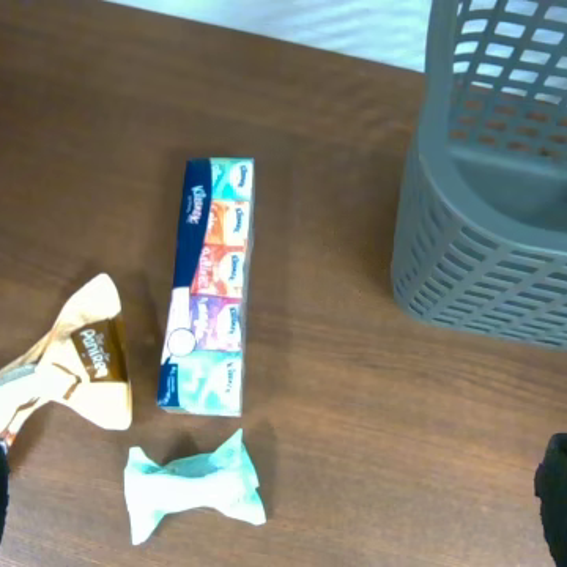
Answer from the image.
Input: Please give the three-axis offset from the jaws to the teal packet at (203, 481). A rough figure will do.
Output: 3in to the left, then 11in down, then 10in forward.
